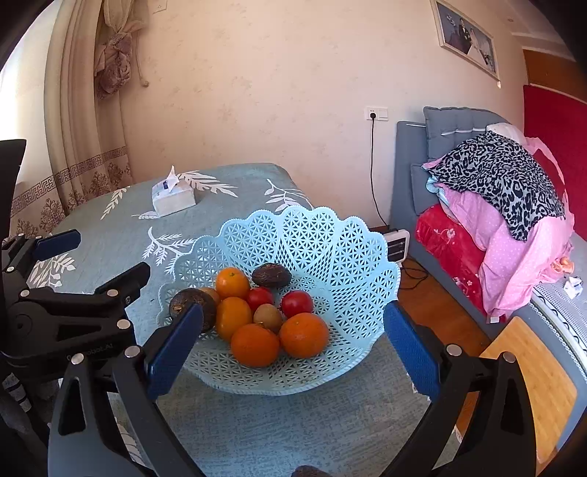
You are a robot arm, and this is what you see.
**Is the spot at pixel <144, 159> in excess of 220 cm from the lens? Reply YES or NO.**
NO.

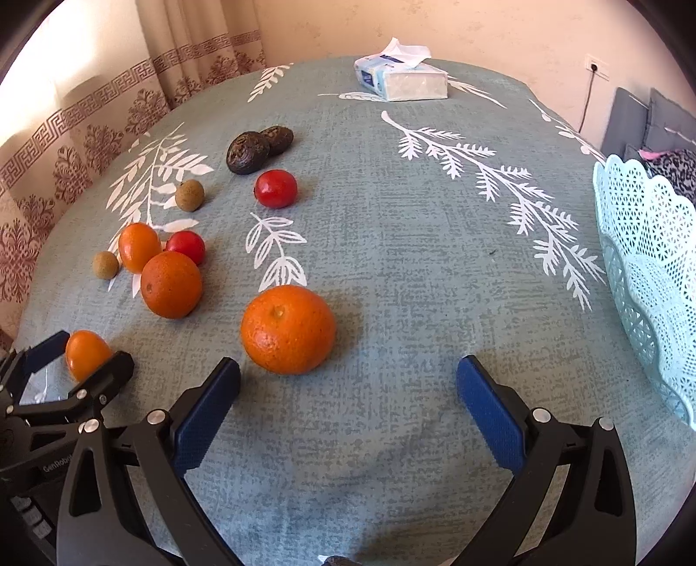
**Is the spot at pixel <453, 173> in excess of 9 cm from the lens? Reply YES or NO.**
YES.

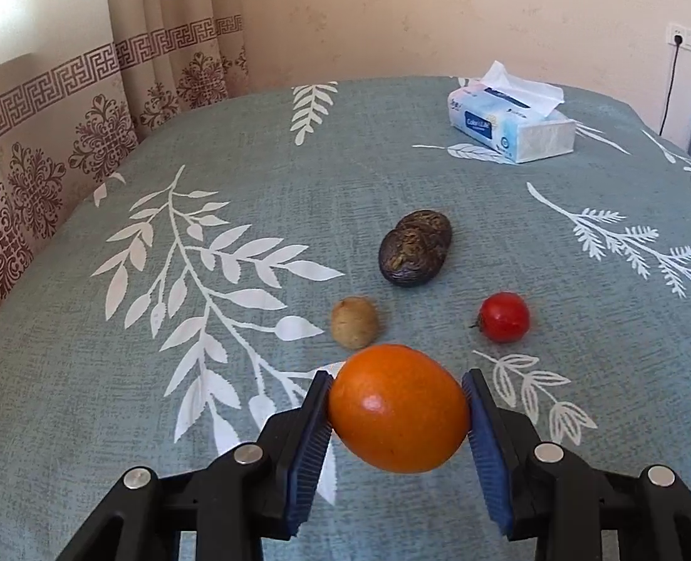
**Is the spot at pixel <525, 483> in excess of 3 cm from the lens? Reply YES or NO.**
YES.

